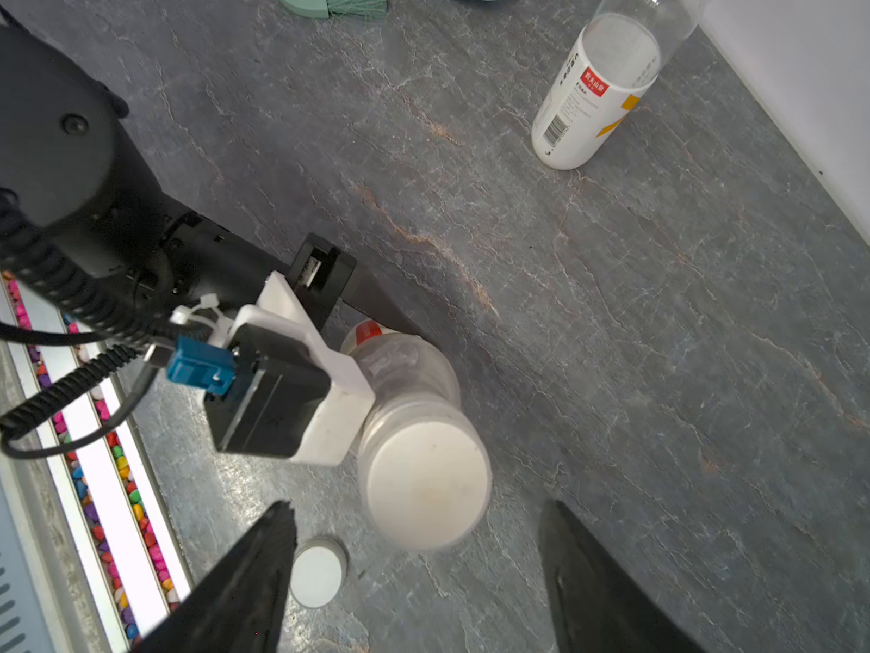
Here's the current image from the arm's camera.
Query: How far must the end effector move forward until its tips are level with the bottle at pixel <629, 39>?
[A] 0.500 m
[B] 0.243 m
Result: [B]
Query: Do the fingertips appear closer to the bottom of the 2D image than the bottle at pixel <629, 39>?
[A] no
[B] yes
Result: [B]
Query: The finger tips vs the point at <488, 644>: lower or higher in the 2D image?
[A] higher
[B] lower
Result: [A]
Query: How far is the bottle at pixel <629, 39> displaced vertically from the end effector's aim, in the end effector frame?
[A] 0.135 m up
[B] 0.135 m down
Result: [A]
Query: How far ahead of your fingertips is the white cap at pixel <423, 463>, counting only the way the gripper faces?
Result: 0.021 m.
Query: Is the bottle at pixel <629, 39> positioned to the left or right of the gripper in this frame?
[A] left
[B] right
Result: [B]
